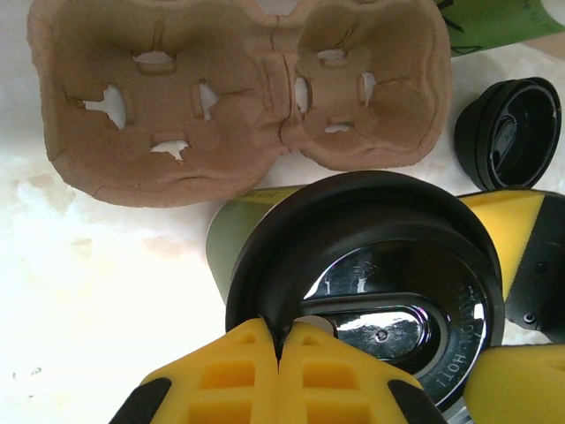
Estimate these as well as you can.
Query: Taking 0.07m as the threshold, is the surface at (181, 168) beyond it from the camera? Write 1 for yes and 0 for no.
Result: 1
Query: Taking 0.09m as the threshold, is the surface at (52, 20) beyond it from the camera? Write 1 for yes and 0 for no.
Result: 1
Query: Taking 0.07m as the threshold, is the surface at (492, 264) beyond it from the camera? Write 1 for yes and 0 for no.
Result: 1
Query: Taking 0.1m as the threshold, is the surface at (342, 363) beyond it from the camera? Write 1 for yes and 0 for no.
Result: 0
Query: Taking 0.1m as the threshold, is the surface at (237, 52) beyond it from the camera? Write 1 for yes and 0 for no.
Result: 1
